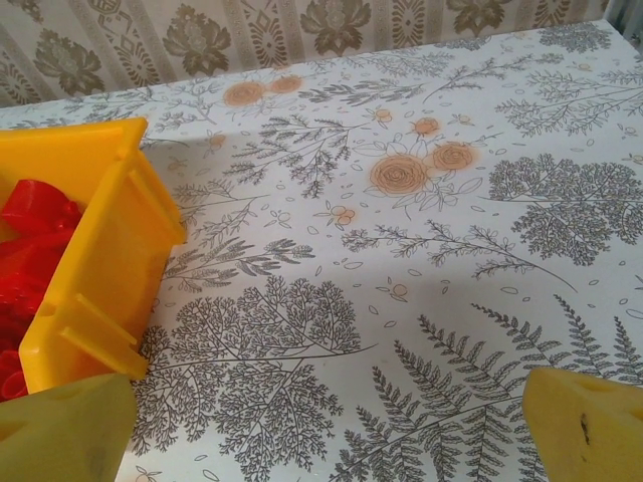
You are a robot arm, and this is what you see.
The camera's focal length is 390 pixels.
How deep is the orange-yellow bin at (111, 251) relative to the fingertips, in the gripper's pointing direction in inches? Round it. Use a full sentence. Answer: The fingertips would draw level with the orange-yellow bin at (111, 251) after a forward move of 4 inches.
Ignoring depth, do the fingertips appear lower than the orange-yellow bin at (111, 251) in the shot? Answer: Yes.
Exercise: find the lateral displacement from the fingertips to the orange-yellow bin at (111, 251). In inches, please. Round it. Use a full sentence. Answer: The left-right offset of the orange-yellow bin at (111, 251) with respect to the end effector is 4 inches left.
